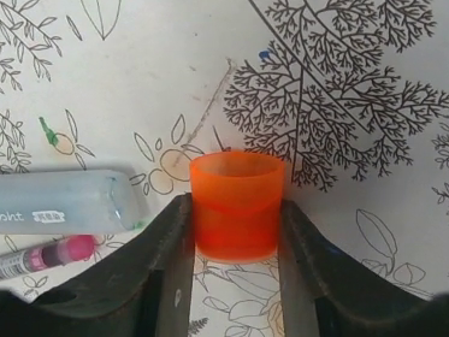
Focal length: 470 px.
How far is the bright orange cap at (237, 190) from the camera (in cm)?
14.1
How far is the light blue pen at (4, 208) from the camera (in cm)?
17.5
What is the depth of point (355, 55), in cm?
12.2
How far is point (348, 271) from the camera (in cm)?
8.7
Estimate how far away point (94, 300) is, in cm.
7.0
